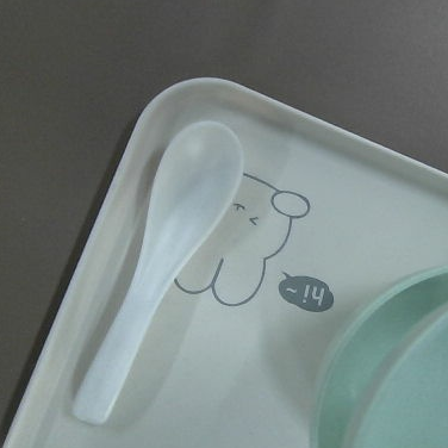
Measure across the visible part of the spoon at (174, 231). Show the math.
Real size: about 14.5 cm
Opposite edges: (92, 423), (220, 124)
Size in the image = sqrt((220 - 92)^2 + (423 - 124)^2) = 325 px
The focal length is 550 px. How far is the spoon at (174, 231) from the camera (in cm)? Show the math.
Depth = focal length * real size / size in the image = 550 * 14.5 / 325 = 24.5 cm
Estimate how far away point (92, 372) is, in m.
0.244
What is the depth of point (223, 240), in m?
0.265
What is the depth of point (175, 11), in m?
0.261
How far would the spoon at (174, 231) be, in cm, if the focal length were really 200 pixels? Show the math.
Depth = focal length * real size / size in the image = 200 * 14.5 / 325 = 8.9 cm
